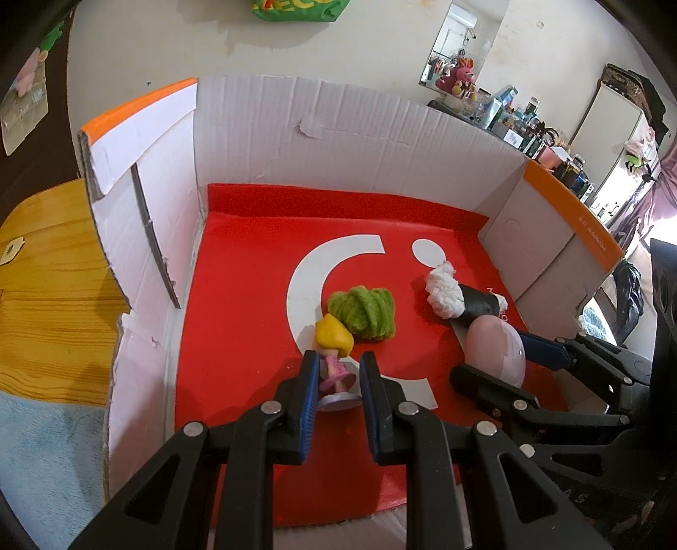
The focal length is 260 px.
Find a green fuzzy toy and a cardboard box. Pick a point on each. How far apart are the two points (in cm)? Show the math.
Green fuzzy toy: pixel (365, 312), depth ≈ 12.8 cm
Cardboard box: pixel (151, 153), depth ≈ 7.5 cm
Offset in the image plane ≈ 11.3 cm
Depth offset = 12.8 - 7.5 = 5.3 cm
Straight-line distance = √(offset in the image plane² + depth offset²) = √(11.3² + 5.3²) = 12.5 cm
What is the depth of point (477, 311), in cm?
15.6
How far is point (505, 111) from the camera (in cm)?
87.4
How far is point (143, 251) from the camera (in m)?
0.09
